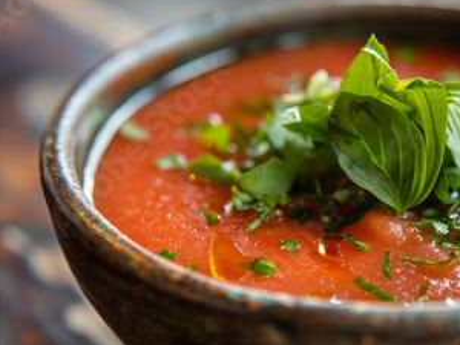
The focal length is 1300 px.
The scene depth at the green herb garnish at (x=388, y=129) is 29 centimeters.
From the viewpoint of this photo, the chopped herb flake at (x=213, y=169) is 31 centimeters away.
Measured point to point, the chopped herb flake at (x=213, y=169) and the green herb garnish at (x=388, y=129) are 5 centimeters apart.
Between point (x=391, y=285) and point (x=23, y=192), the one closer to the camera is point (x=391, y=285).
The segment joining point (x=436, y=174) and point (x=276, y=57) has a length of 11 centimeters.
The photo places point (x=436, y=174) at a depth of 29 centimeters.
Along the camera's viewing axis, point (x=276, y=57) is 38 centimeters out.
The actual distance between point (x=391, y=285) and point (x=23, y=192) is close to 16 centimeters.
